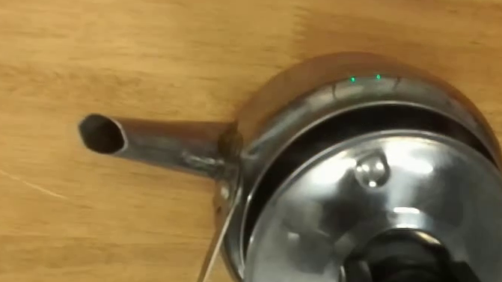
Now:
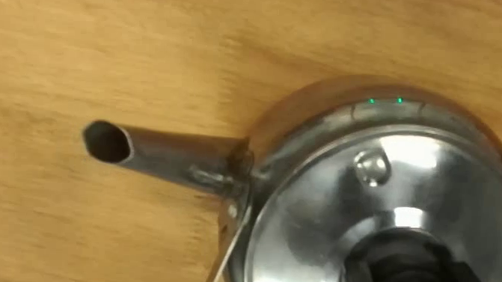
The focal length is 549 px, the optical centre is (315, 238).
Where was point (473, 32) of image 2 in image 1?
out of view
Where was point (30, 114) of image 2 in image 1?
[117, 77]
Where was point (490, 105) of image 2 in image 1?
out of view
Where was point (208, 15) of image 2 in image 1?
out of view
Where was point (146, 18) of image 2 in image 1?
out of view
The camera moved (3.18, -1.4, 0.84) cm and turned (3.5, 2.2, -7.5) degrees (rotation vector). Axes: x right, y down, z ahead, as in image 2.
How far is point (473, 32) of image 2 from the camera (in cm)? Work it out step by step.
Match in image 1: out of view, so can't triangulate
Depth by eye: about 22.8 cm
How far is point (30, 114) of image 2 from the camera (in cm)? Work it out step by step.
Match in image 1: (117, 77)
Lens distortion: small
Corrected for the turn = (117, 77) rotated by (-3.5, -2.2, 7.5) degrees = (117, 85)
Disparity in x = 117 - 30 = 87 px
Pixels from centre = 117 - 315 = -198 px
Depth = (focal length * move right - pixels from centre * move ahead) / disparity = (549 * 3.18 - (-198) * 0.84) / 87 = (1745.82 - (-166.32)) / 87 = 1912.14 / 87 = 22.0 cm
